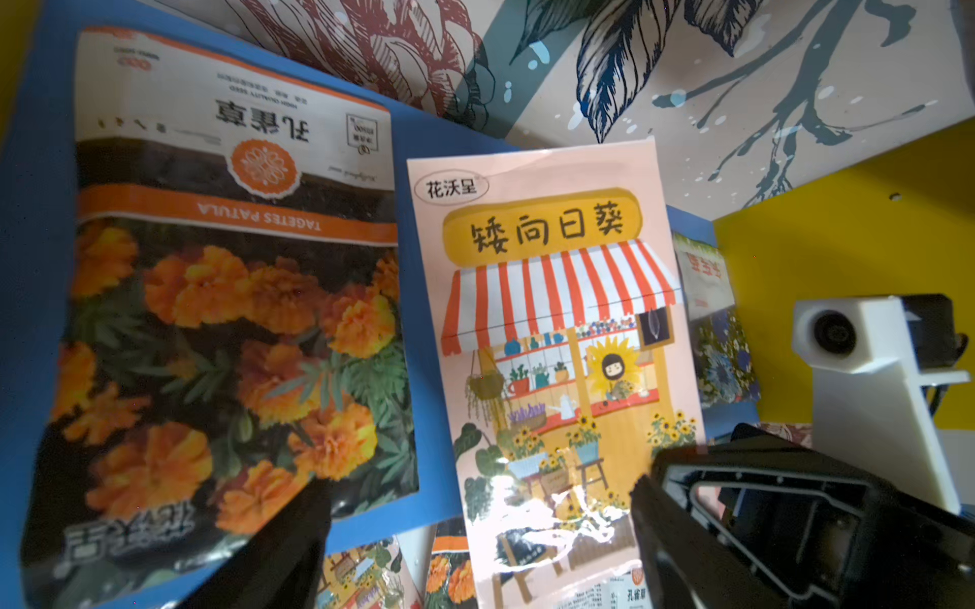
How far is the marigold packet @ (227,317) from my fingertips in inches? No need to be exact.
4 inches.

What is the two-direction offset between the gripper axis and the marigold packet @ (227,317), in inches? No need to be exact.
4 inches to the left, 1 inch up.

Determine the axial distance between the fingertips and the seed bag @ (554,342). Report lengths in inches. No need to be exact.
2 inches.

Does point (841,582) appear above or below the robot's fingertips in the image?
In the image, point (841,582) is below the robot's fingertips.

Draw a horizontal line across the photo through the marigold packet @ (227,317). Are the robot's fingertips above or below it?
The robot's fingertips appear below the marigold packet @ (227,317) in the photo.

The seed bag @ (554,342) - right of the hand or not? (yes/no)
Yes.

